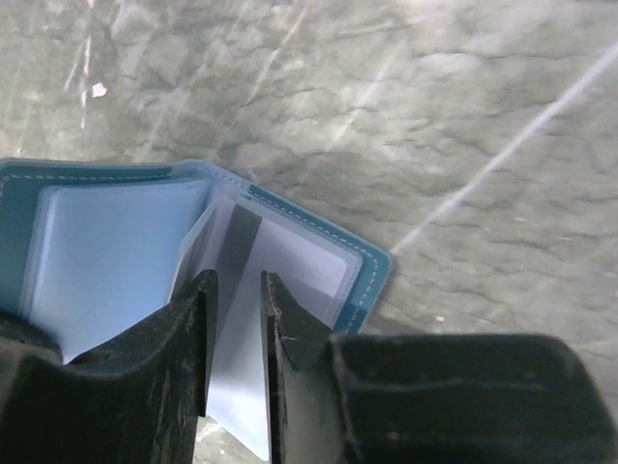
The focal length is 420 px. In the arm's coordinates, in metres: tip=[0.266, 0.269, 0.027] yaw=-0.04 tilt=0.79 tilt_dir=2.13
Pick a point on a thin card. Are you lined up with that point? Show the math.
Thin card: at (239, 232)
Going straight down, the gripper lands at: (250, 275)
Error right in the picture ~ -0.005 m
Error up in the picture ~ 0.016 m
Picture right, in the arm's axes = (cos(yaw), sin(yaw)) = (cos(-0.04), sin(-0.04)) = (0.999, -0.040)
Picture up, in the arm's axes = (-sin(yaw), cos(yaw)) = (0.040, 0.999)
Move = error right * picture right + error up * picture up = -0.005 * (0.999, -0.040) + 0.016 * (0.040, 0.999) = (-0.004, 0.016) m
Target = tip + move = (0.266, 0.269) + (-0.004, 0.016) = (0.262, 0.285) m
Distance to move = sqrt((-0.004)**2 + 0.016**2) = 0.016 m
Lined up (within 0.02 m)? 0.016 < 0.02, so yes
